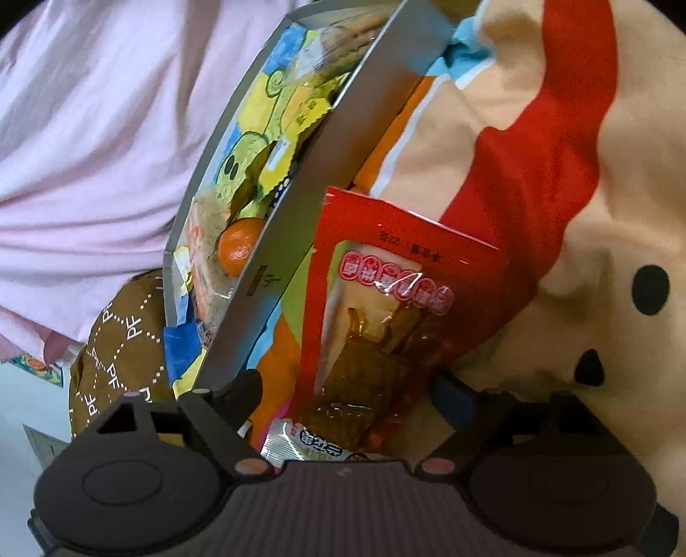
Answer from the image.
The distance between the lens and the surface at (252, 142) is 0.287 meters.
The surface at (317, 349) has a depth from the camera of 0.149 meters.
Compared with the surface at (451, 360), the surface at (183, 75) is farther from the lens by 0.136 meters.
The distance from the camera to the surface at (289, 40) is 0.255 meters.
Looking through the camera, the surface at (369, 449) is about 0.155 meters away.
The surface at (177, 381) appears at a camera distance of 0.267 meters.
